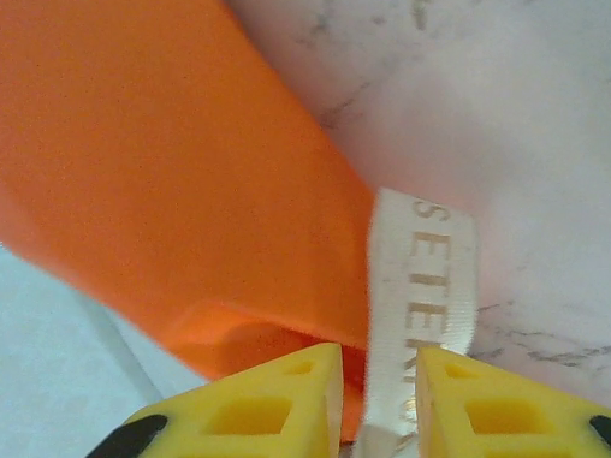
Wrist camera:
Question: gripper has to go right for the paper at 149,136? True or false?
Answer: false

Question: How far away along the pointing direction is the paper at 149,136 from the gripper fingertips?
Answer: 0.055 meters

